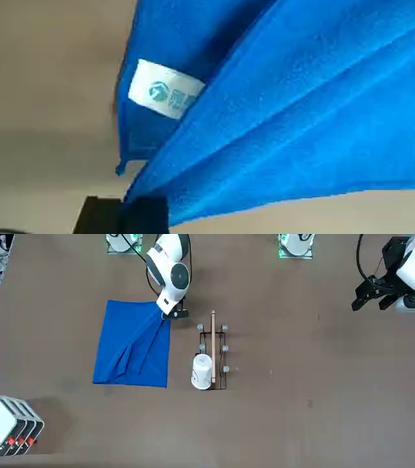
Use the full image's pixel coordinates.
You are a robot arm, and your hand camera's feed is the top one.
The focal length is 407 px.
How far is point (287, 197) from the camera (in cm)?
24.8
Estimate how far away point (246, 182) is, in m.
0.229
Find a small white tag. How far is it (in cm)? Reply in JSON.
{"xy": [168, 89], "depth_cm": 19.1}
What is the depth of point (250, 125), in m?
0.196
